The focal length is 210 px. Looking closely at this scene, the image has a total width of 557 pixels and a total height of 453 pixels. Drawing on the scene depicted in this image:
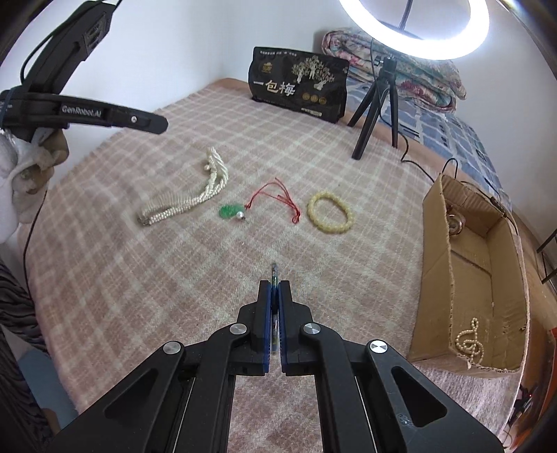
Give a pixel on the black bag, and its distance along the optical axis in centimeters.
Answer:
(299, 83), 38.2 centimeters

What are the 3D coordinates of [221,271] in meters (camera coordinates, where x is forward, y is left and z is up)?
(0.203, 0.051, -0.039)

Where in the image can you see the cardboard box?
[435,278]

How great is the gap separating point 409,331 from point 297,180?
0.761 ft

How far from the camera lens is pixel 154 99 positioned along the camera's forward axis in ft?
1.350

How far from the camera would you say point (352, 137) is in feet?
1.233

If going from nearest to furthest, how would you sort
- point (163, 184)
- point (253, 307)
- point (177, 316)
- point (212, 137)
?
point (253, 307) < point (177, 316) < point (163, 184) < point (212, 137)

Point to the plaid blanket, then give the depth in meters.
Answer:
(139, 271), 0.196 meters

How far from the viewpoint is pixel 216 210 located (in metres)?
0.248

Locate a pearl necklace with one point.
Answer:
[205,194]

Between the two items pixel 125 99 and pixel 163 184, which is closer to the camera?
pixel 163 184

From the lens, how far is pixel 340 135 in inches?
14.77

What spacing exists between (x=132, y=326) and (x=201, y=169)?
22.7 cm

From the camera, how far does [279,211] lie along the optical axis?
0.820 ft

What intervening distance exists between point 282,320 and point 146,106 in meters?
0.581

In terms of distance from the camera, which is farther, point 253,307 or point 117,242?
point 117,242

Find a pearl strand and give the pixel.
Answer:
(470, 343)

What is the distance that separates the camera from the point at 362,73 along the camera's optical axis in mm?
770

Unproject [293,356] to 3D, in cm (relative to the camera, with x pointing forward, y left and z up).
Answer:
(6.8, -0.7, -4.5)

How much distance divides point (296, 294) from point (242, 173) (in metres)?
0.183

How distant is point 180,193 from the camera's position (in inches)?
10.29

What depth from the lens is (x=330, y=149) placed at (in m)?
0.340
